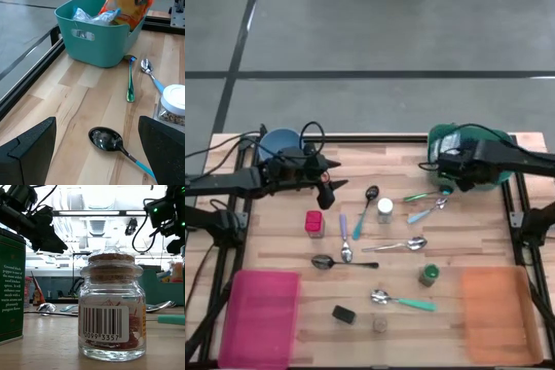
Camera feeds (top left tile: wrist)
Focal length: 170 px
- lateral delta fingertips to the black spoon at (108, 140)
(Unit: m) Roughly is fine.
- 0.03 metres to the right.
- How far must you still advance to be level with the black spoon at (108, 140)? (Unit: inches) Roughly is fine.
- Approximately 5 inches.
